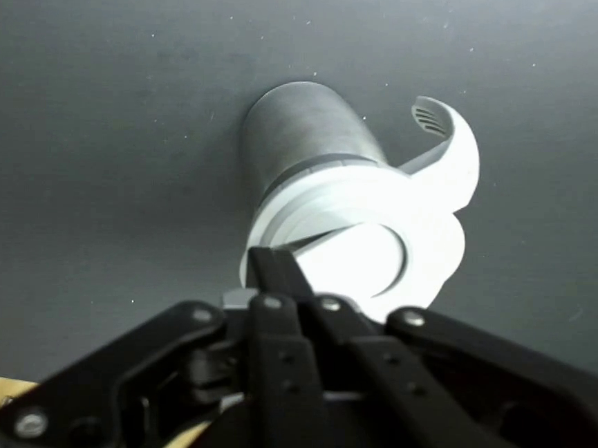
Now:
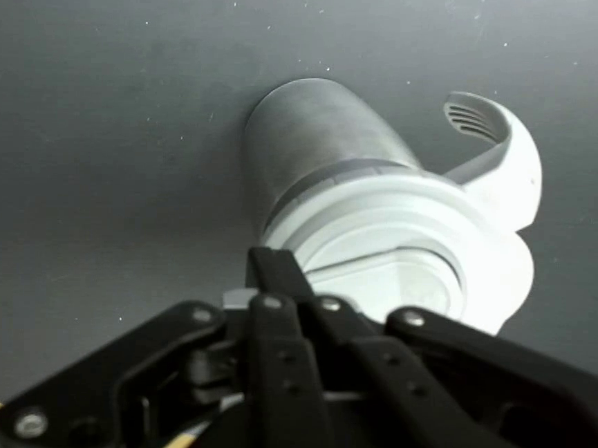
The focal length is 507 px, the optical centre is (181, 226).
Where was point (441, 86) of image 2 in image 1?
[414, 88]
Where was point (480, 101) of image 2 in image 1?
[438, 105]
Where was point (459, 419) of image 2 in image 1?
on the gripper
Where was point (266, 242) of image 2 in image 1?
[256, 223]
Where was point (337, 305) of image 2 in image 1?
on the gripper
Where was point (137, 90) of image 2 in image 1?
[145, 95]
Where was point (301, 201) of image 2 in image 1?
[282, 191]
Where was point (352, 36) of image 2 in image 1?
[336, 44]
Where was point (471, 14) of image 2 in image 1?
[440, 23]
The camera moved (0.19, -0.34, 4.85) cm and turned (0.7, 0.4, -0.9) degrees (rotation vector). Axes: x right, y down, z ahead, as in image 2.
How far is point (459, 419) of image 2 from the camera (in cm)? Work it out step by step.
In image 1: it moves with the camera, so can't triangulate
Depth by eye ≈ 7.9 cm
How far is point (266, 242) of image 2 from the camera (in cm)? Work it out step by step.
In image 1: (256, 223)
Lens distortion: small
Without the rotation = (256, 223) rotated by (-0.7, -0.4, 0.9) degrees = (252, 230)
Shift in x = 252 − 266 = -14 px
Pixels from centre = 252 − 181 = 71 px
Depth = (focal length × move right − pixels from centre × move ahead) / shift = (507 × 0.19 − 71 × 4.85) / (-14) = (96.33 − 344.35) / (-14) = -248.02 / (-14) = 17.7 cm
